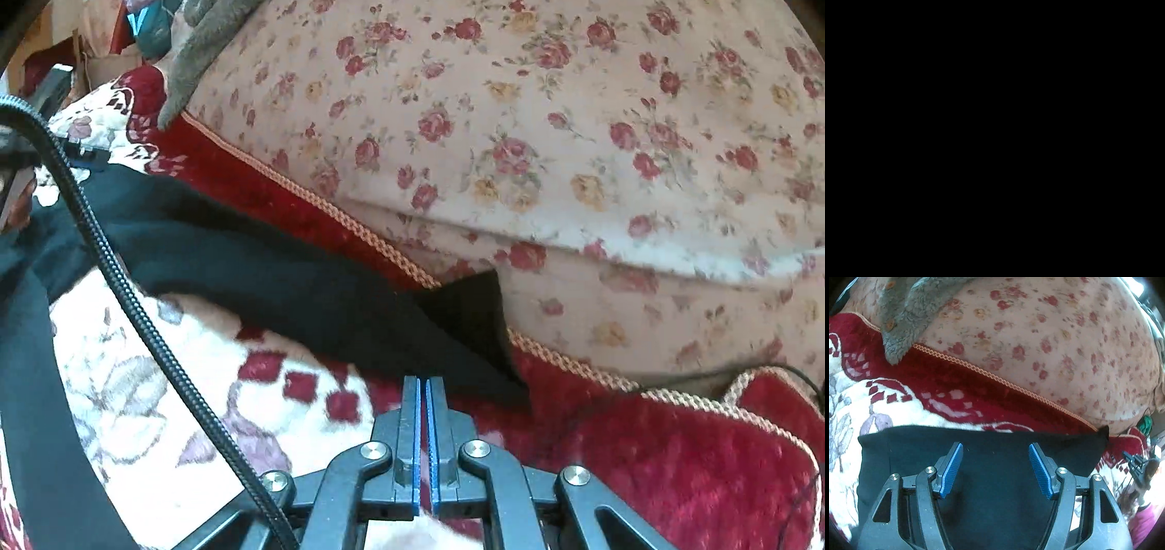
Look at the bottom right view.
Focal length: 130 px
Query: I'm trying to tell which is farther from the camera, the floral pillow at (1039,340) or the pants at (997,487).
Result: the floral pillow
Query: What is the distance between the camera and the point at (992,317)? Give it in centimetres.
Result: 18.7 centimetres
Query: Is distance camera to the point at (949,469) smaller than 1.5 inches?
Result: no
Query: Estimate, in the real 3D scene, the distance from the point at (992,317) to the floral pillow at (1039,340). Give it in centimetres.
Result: 9.8 centimetres
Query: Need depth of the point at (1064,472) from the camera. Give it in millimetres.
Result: 73 millimetres
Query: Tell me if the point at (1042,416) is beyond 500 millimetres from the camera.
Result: no
